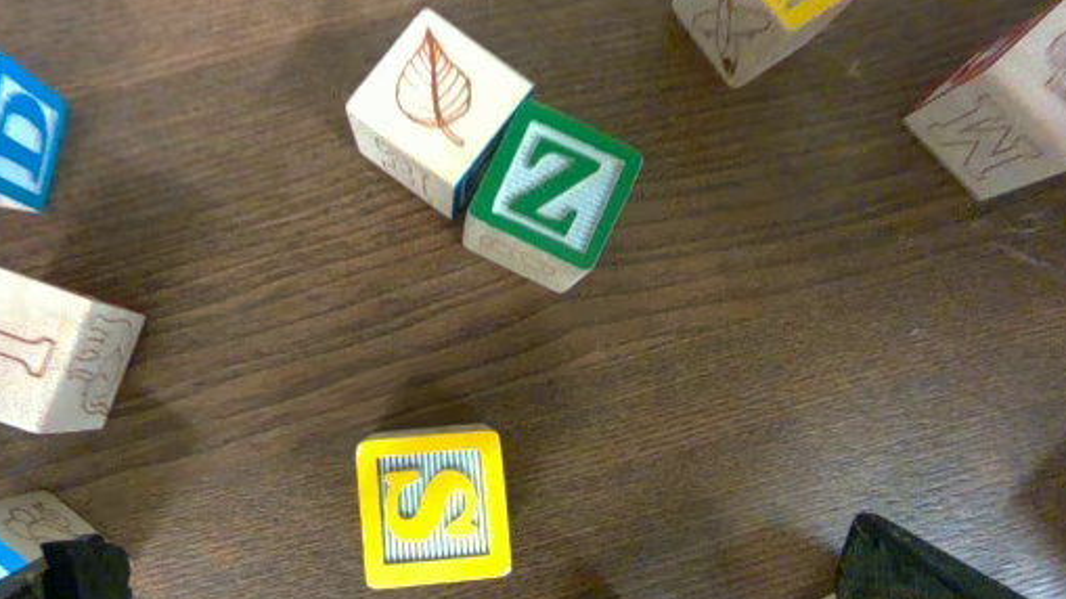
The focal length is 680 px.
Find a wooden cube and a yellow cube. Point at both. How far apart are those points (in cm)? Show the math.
Wooden cube: pixel (30, 346), depth ≈ 14.7 cm
Yellow cube: pixel (430, 472), depth ≈ 14.4 cm
Gap in the image plane ≈ 9.1 cm
Depth gap = 14.7 - 14.4 = 0.3 cm
Total distance = √(gap in the image plane² + depth gap²) = √(9.1² + 0.3²) = 9.1 cm
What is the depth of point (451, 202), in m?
0.164
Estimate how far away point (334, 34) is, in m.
0.188
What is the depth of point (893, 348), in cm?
18.0
